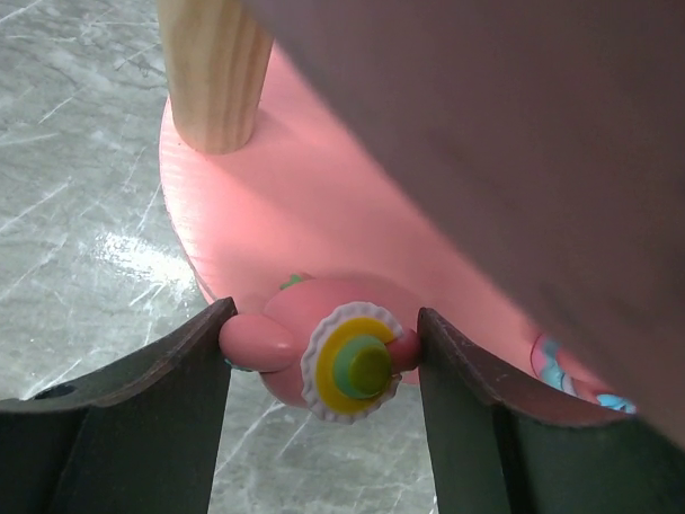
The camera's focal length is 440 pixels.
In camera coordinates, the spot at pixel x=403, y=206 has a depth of 188 millimetres.
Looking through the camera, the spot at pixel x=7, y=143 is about 323 millimetres away.
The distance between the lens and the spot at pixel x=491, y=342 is 191 millimetres.
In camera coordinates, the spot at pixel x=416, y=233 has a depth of 188 millimetres.
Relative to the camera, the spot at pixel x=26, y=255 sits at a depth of 316 millimetres.
